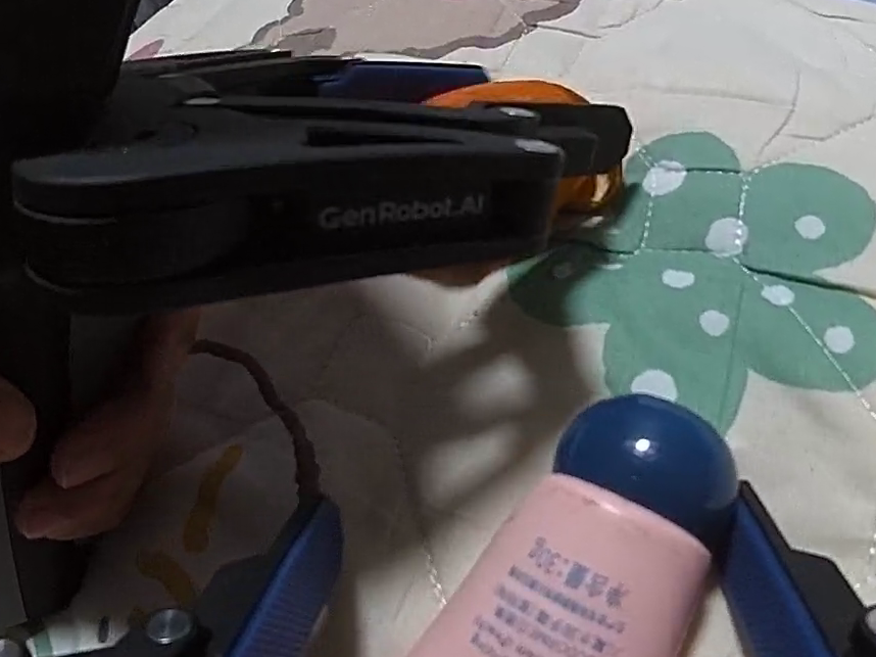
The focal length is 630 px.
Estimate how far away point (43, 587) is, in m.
0.131
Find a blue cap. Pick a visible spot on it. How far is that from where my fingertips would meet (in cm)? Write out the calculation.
Where the fingertips would meet: pixel (529, 512), depth ≈ 12.9 cm
Blue cap: pixel (645, 448), depth ≈ 10.8 cm
Ahead = object depth - fingertip depth = 10.8 - 12.9 = -2.1 cm
Right of the fingertips ≈ 2.0 cm
Down from the fingertips ≈ -1.7 cm
Straight-line distance = sqrt(ahead^2 + right^2 + down^2) = sqrt((-2.1)^2 + 2.0^2 + (-1.7)^2) = 3.4 cm
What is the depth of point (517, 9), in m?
0.253
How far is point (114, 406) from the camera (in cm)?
12.8
